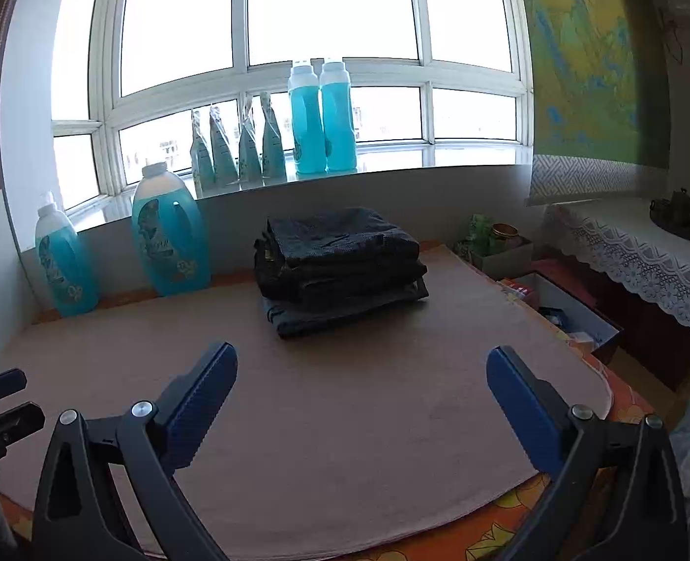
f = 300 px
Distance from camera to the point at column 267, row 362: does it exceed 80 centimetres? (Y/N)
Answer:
N.
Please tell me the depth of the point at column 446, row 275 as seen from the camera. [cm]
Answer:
56.3
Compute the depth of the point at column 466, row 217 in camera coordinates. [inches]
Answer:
28.9
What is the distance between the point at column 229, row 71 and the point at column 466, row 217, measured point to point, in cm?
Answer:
115.3
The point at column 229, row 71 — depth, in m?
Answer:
1.020
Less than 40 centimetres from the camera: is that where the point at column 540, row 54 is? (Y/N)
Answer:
N.
